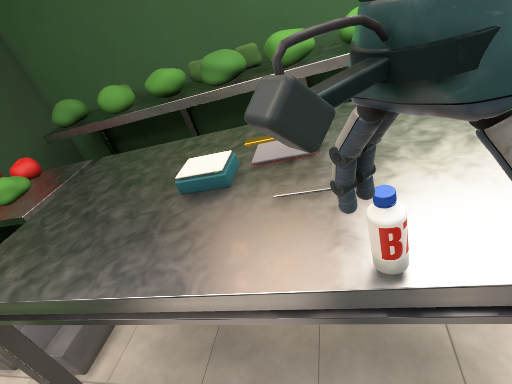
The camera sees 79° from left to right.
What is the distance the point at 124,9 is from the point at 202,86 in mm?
768

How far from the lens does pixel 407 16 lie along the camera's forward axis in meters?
0.107

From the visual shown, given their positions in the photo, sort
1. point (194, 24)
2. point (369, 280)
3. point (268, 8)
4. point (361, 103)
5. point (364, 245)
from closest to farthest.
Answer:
point (361, 103), point (369, 280), point (364, 245), point (268, 8), point (194, 24)

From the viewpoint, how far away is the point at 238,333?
4.836 feet

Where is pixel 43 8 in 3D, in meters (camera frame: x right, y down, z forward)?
(-1.466, -1.266, 2.130)

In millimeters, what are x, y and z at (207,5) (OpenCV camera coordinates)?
(-304, -1168, 1934)

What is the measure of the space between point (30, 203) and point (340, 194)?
1.809 meters

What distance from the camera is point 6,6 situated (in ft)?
7.117

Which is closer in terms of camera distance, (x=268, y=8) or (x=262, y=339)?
(x=262, y=339)

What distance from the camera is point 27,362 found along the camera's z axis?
3.240 feet

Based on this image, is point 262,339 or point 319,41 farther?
point 319,41

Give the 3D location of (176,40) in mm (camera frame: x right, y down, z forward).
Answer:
(-538, -1026, 2091)

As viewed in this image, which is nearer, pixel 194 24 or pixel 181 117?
pixel 194 24

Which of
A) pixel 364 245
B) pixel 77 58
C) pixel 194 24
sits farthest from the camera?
pixel 77 58

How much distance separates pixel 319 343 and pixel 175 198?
0.895m

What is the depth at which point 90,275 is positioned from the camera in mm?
747

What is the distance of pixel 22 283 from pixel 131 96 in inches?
59.14

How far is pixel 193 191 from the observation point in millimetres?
925

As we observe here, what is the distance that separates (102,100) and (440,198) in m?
2.003

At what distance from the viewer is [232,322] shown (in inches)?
23.45

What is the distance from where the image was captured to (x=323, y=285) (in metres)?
0.522

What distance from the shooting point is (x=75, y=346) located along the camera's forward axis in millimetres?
1493

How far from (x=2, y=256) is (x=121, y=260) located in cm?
51.3
